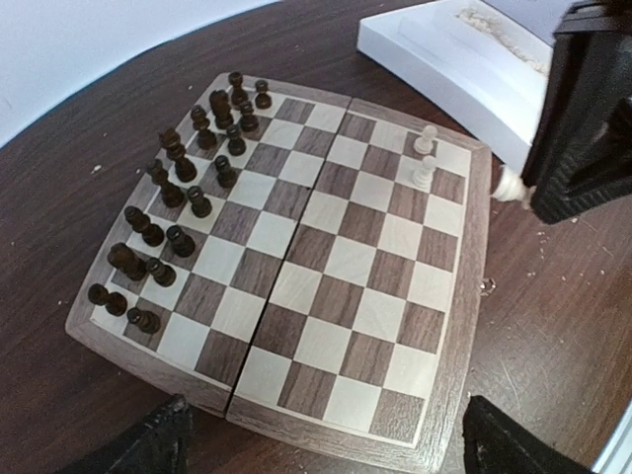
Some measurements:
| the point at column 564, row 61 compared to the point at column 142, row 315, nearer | The point at column 564, row 61. |
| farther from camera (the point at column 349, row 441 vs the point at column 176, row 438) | The point at column 349, row 441. |
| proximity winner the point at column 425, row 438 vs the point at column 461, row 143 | The point at column 425, row 438. |
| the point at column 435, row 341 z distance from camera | 210 mm. |
